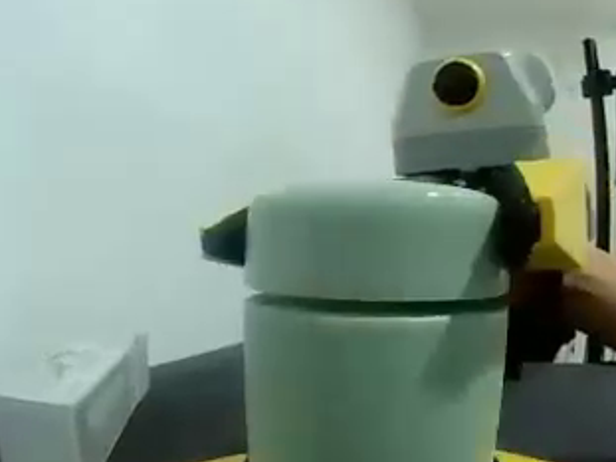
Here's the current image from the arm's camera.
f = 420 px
Is the white box located at x=60, y=417 or the lid located at x=381, y=242 the nearer one? Answer: The lid
Report the longest visible dimension of the lid located at x=381, y=242. Answer: ~4.5 centimeters
How wide must the gripper open to fit around the lid located at x=381, y=242? Answer: ~2.0 centimeters
